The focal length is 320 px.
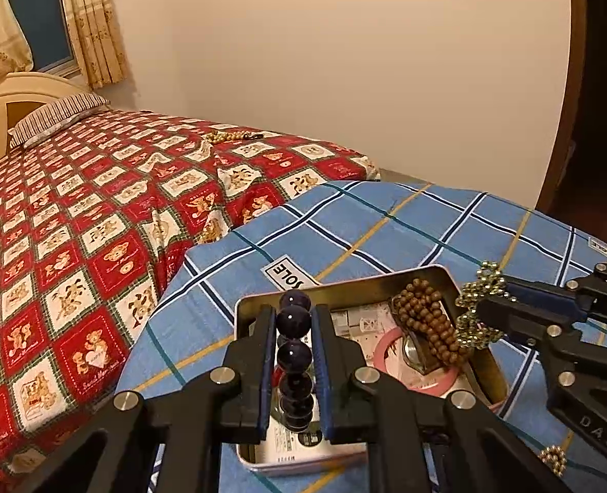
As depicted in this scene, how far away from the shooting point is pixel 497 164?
109.7 cm

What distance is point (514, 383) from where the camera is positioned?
0.711 feet

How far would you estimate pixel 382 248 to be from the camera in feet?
1.178

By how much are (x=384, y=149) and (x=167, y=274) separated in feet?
4.178

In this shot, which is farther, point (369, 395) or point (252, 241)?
point (252, 241)

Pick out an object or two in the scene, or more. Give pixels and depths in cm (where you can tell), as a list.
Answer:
- blue checked cloth [390, 213]: 39.7 cm
- red patterned quilt [56, 249]: 41.3 cm
- dark bead bracelet [294, 354]

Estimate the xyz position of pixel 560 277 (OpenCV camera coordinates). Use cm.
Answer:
(30.9, 4.2, 28.6)

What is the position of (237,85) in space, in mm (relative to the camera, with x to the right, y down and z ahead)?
(-392, -972, 1703)

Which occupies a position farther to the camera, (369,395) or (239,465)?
(239,465)

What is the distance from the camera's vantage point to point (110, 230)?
1.428 feet

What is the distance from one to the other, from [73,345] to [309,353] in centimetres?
33.3

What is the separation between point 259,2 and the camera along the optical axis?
1249mm

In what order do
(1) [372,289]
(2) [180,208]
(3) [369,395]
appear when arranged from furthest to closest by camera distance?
(2) [180,208] > (1) [372,289] > (3) [369,395]

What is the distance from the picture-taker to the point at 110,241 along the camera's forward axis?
410mm

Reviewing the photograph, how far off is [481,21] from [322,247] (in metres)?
1.103

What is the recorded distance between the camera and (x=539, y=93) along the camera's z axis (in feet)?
2.669

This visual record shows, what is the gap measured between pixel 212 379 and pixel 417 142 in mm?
1402

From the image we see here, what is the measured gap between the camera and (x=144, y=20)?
158.0 centimetres
